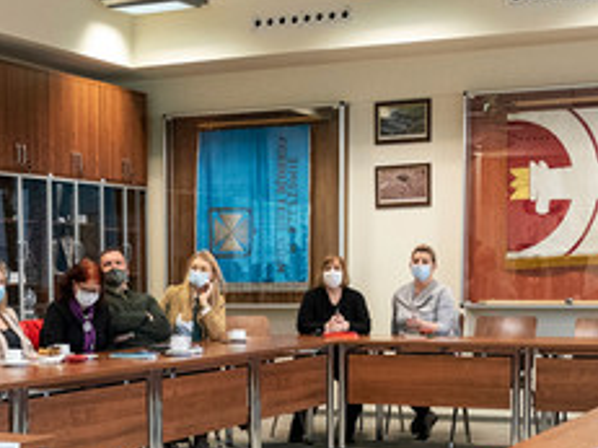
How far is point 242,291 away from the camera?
33.1 feet

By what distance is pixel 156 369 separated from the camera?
5.57 meters

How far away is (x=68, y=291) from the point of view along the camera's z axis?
6498 millimetres

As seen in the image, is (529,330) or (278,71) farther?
(278,71)

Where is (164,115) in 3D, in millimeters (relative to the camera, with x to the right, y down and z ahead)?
(-1227, -985, 10399)

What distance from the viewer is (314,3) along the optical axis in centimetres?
932

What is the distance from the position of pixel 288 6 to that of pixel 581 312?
10.9ft

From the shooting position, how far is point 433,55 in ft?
31.7

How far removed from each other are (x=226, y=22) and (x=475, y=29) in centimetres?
201

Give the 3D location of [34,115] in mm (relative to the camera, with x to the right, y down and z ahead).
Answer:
(-1988, -825, 8519)

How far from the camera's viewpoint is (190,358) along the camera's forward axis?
5919 millimetres

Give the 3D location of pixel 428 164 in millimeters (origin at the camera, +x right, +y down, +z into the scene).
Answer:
(1029, -476, 9659)

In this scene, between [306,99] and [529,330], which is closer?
[529,330]

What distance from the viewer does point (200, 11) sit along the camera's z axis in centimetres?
964

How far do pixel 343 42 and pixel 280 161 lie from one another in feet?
4.05

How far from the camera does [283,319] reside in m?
10.1

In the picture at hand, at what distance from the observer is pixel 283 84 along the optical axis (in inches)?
398

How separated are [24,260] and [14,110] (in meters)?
1.11

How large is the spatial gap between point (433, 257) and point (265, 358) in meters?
2.37

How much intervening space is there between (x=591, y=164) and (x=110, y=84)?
3991 millimetres
